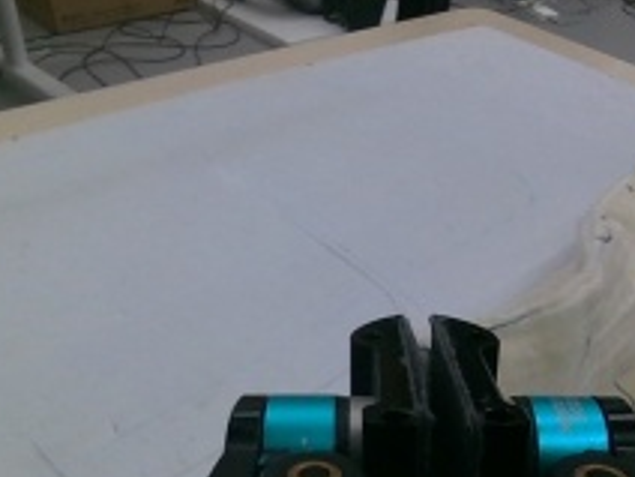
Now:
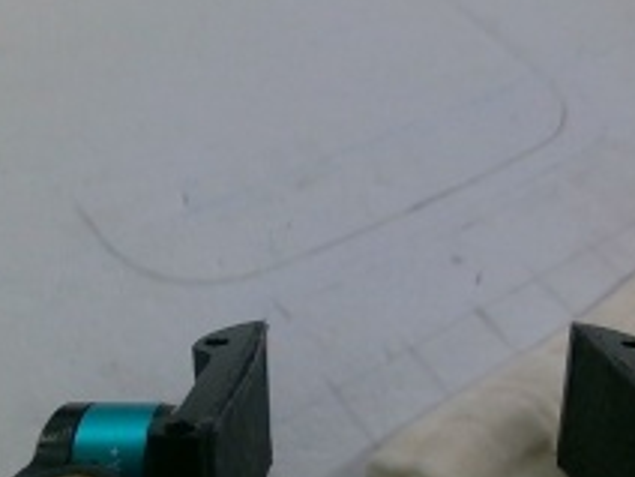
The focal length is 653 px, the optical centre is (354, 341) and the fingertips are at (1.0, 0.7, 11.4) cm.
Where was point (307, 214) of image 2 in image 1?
[205, 427]
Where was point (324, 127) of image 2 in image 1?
[218, 354]
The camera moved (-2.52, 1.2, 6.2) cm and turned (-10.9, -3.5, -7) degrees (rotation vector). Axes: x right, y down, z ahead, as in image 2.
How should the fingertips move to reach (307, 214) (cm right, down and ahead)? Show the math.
Match in image 1: (205, 427)
Lens distortion: small
Corrected for the turn = (205, 427) rotated by (10.9, 3.5, 7) degrees = (245, 286)
Shift in y = 286 - 214 = 72 px
Pixels from centre = 286 - 341 = -55 px
Depth = (focal length * move down - pixels from centre * move ahead) / shift = (653 * 1.2 - (-55) * 6.2) / 72 = (783.6 - (-341)) / 72 = 1124.6 / 72 = 15.6 cm
Right of the camera = (x - centre x) * depth / focal length = (307 - 354) * 15.6 / 653 = -1.1 cm
Down from the camera = (y - centre y) * depth / focal length = (214 - 341) * 15.6 / 653 = -3.0 cm
Offset = (right, down, depth) - fingertips = (-1.1, -3.0, 15.6) - (1.0, 0.7, 11.4) = (-2.1, -3.7, 4.2) cm
Would the fingertips close on that exact spot? no
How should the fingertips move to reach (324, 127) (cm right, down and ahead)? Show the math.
Match in image 1: (218, 354)
Lens distortion: small
Corrected for the turn = (218, 354) rotated by (10.9, 3.5, 7) degrees = (264, 215)
Shift in y = 215 - 127 = 88 px
Pixels from centre = 215 - 341 = -126 px
Depth = (focal length * move down - pixels from centre * move ahead) / shift = (653 * 1.2 - (-126) * 6.2) / 88 = (783.6 - (-781.2)) / 88 = 1564.8 / 88 = 17.8 cm
Right of the camera = (x - centre x) * depth / focal length = (324 - 354) * 17.8 / 653 = -0.8 cm
Down from the camera = (y - centre y) * depth / focal length = (127 - 341) * 17.8 / 653 = -5.8 cm
Offset = (right, down, depth) - fingertips = (-0.8, -5.8, 17.8) - (1.0, 0.7, 11.4) = (-1.8, -6.5, 6.4) cm
Would the fingertips close on that exact spot? no
